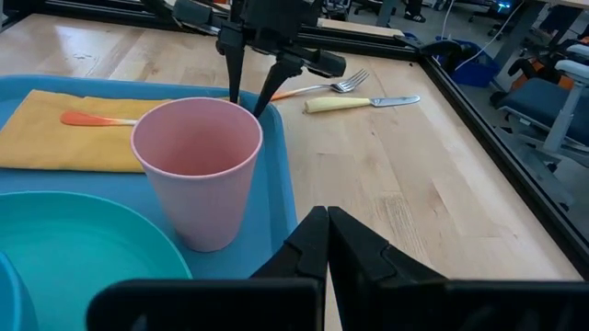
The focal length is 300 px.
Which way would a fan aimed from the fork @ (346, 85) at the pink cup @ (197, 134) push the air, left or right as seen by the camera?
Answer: left
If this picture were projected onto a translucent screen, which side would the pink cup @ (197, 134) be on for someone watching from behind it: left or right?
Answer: right
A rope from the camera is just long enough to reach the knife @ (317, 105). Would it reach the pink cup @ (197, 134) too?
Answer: yes
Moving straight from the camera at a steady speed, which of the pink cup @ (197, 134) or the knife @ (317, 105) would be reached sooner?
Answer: the pink cup
